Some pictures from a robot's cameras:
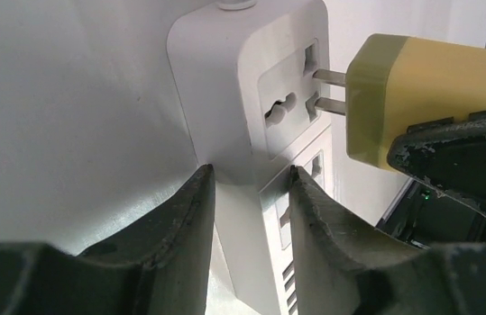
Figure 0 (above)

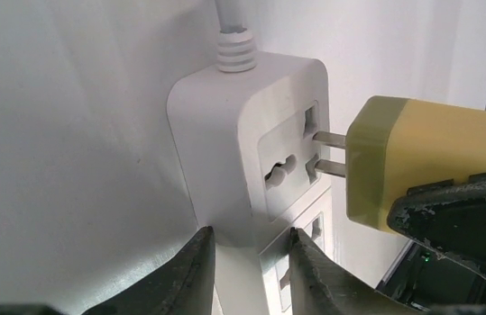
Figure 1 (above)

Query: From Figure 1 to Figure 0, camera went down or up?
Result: Down
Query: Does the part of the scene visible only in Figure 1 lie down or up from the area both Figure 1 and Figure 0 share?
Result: Up
